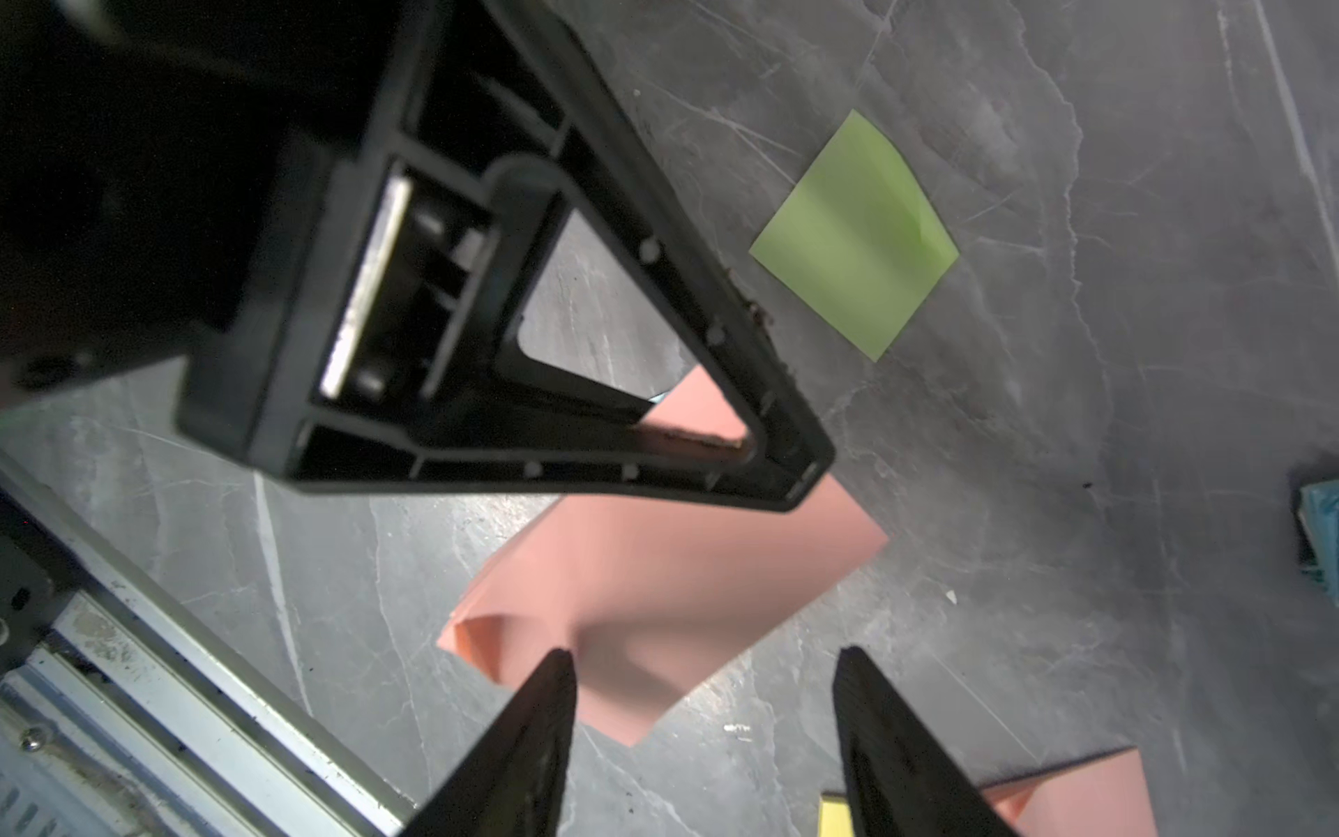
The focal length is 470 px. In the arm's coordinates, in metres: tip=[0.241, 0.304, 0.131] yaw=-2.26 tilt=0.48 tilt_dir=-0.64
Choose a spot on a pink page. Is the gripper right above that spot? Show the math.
Pink page: pixel (653, 585)
Spot straight below the gripper: (694, 665)
Offset right in the image ≈ -0.007 m
Offset up in the image ≈ 0.018 m
Image right, in the arm's axes = (cos(yaw), sin(yaw)) = (cos(-2.26), sin(-2.26)) = (-0.636, -0.772)
Image up, in the arm's axes = (-sin(yaw), cos(yaw)) = (0.772, -0.636)
Move = offset right * image right + offset up * image up = -0.007 * (-0.636, -0.772) + 0.018 * (0.772, -0.636) = (0.018, -0.006) m
Goal = tip + move = (0.241, 0.304) + (0.018, -0.006) = (0.259, 0.298) m
Distance to move = sqrt(0.018^2 + (-0.006)^2) = 0.019 m
Lined up (within 0.02 m)? 0.019 < 0.02, so yes
